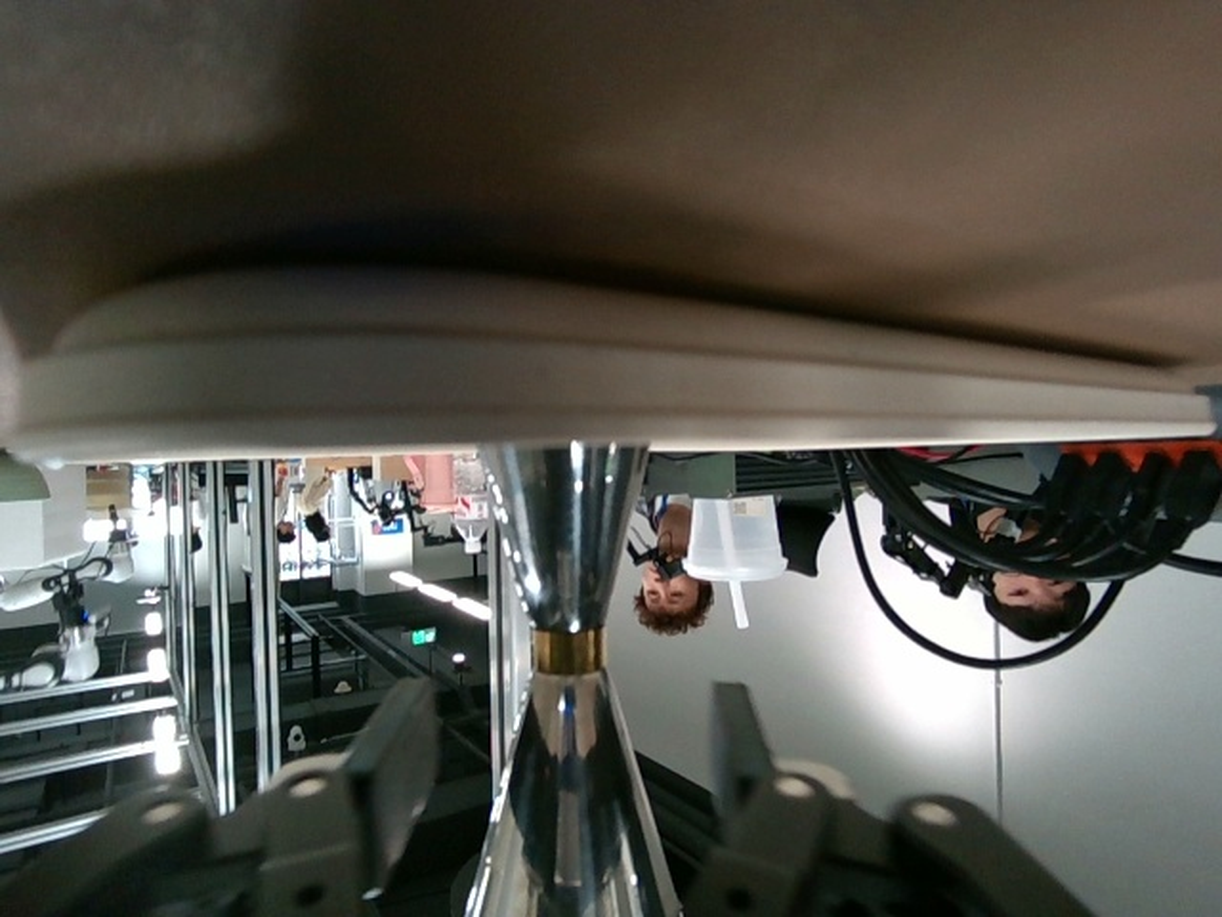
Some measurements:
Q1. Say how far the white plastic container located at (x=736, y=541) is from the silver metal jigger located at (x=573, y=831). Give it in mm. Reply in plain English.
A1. Around 728 millimeters.

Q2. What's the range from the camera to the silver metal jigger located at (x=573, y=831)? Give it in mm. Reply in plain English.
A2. It's about 108 millimeters away.

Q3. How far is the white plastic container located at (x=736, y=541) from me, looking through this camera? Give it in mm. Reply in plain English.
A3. About 822 millimeters.

